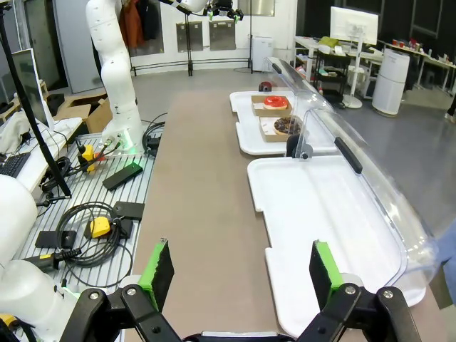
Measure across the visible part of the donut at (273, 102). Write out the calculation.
True span ≈ 9.0 cm
Edges: (263, 102), (287, 102)
Span in the image = 287 - 263 = 24 px
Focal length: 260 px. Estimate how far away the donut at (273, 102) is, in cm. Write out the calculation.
Depth = focal length × true span / span in the image = 260 × 9.0 / 24 = 97.5 cm
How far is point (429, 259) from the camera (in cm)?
28.1
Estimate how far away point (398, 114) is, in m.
2.931
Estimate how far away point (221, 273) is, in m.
0.464
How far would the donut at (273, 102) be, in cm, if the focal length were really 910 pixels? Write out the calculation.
Depth = focal length × true span / span in the image = 910 × 9.0 / 24 = 341.2 cm
